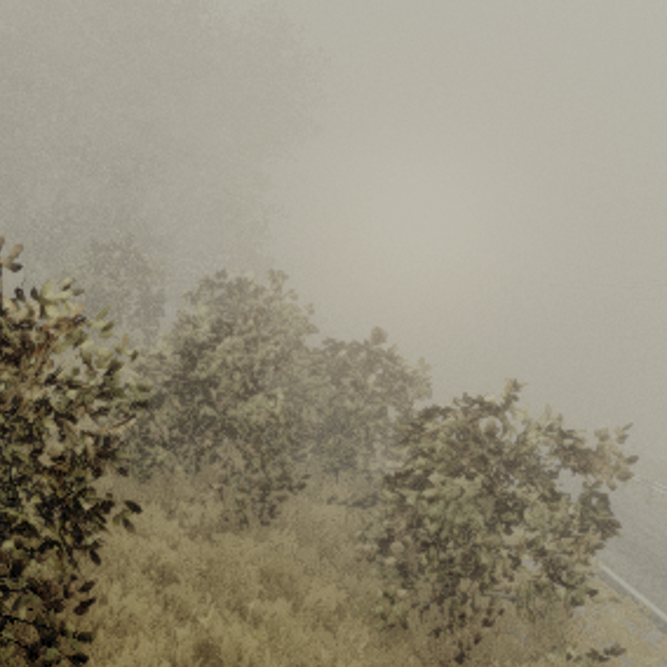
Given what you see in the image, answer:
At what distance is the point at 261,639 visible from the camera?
6.57 m

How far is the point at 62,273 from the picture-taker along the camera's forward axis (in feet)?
68.0

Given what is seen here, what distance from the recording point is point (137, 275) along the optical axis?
73.2 feet

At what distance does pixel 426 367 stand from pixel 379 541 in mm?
4656

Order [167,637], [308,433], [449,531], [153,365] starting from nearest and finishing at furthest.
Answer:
[167,637] < [449,531] < [153,365] < [308,433]

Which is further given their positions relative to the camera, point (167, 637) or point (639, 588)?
point (639, 588)

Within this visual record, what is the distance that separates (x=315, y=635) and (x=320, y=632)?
0.18ft

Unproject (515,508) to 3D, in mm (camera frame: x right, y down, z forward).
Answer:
(1844, 1788, 9136)

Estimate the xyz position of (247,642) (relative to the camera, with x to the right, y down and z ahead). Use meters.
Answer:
(-0.76, 2.39, 6.45)

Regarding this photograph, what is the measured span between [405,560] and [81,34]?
91.0ft

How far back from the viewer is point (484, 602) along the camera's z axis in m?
11.1

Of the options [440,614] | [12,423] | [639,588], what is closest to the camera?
[12,423]

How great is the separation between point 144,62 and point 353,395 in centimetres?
2311

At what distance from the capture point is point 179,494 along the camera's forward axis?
1027cm

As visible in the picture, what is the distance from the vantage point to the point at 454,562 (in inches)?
341

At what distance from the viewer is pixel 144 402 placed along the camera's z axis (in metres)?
5.46

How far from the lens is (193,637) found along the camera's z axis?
702 cm

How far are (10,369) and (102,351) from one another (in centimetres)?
74

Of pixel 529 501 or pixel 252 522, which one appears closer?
pixel 529 501

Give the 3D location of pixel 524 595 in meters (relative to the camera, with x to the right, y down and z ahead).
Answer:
(1.83, 2.57, 8.82)

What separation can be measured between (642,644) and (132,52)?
2747 centimetres

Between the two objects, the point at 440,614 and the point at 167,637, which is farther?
the point at 440,614
